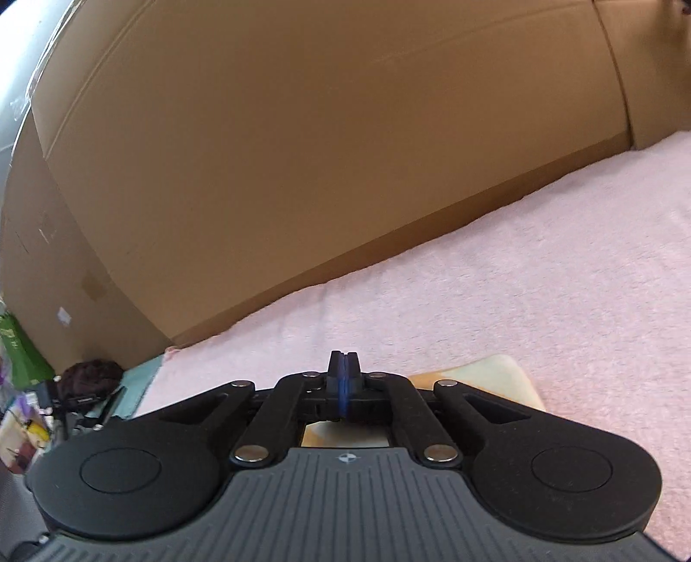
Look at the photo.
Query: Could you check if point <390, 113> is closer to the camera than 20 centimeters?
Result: nope
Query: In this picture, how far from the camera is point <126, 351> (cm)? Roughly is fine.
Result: It's 55 centimeters away.
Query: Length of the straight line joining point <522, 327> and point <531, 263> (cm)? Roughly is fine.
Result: Straight line: 7 centimeters.
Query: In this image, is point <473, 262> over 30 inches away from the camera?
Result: nope
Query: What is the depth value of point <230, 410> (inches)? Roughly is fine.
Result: That's 3 inches.
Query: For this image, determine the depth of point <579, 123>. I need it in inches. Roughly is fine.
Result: The depth is 9 inches.
